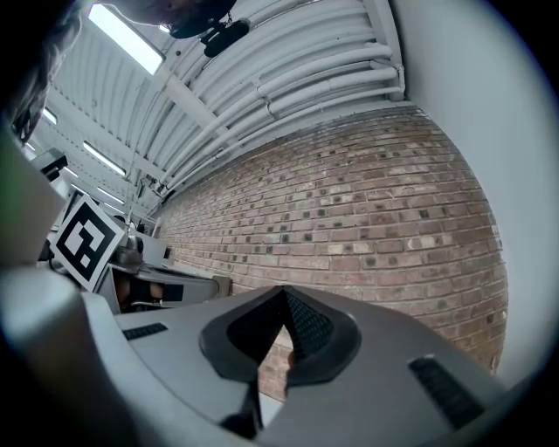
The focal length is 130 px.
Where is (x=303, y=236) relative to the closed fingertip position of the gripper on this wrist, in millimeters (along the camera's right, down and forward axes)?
(104, 14, 501)

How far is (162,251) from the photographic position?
122.7cm

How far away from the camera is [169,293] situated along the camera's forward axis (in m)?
0.099

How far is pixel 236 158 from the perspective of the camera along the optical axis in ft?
4.527

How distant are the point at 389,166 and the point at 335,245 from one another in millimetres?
489

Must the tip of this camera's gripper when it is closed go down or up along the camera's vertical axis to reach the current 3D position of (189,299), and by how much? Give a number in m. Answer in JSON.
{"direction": "down", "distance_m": 0.035}

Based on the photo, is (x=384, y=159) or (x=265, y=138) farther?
(x=265, y=138)

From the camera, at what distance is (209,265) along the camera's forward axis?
85.1 cm

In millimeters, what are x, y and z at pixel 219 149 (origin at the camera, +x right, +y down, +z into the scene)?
(-719, -822, 1321)

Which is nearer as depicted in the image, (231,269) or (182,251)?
(231,269)

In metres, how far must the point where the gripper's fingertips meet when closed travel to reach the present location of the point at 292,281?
0.485

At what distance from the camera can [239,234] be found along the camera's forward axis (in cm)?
82.0

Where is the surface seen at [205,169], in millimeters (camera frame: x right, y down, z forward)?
(-1062, -717, 1610)

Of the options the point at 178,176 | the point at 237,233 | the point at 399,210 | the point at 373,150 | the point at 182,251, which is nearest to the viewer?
the point at 399,210

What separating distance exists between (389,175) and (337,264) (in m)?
0.489

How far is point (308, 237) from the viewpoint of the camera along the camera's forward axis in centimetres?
59.2

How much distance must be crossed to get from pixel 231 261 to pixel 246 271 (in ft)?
0.499

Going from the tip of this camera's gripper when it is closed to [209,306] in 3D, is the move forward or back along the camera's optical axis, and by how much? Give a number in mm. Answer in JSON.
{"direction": "back", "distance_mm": 47}

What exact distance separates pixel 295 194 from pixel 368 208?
381 mm

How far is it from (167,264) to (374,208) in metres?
1.514

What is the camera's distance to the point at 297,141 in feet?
3.128

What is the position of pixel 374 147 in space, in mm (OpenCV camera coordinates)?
(523, -427, 610)

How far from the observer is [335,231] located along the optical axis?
0.544 m

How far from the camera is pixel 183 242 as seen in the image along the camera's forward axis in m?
1.208

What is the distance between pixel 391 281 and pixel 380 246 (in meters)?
0.136

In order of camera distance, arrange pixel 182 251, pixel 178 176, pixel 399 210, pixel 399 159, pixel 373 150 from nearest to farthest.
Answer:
pixel 399 210 → pixel 399 159 → pixel 373 150 → pixel 182 251 → pixel 178 176

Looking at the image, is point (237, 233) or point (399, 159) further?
point (237, 233)
